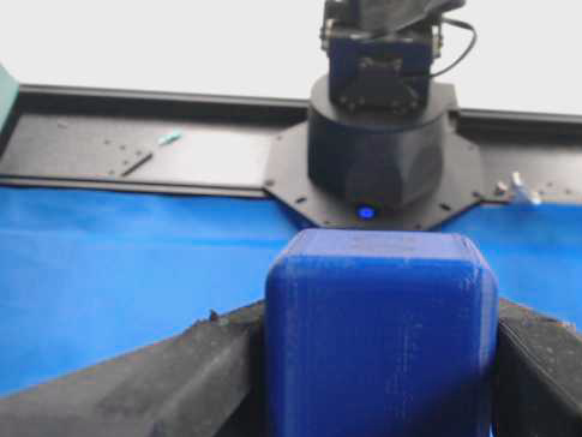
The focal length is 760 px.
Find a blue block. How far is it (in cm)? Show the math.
Position in the image: (381, 361)
Endpoints: (264, 356), (491, 363)
Size in the image = √((491 - 264)² + (363 - 356)²) = 227 px
Physical size ≈ 3.8 cm
Depth = focal length × physical size / size in the image = 760 × 3.8 / 227 = 12.7 cm
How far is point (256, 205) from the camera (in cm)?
66.7
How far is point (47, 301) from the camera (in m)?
0.58
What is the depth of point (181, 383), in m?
0.10
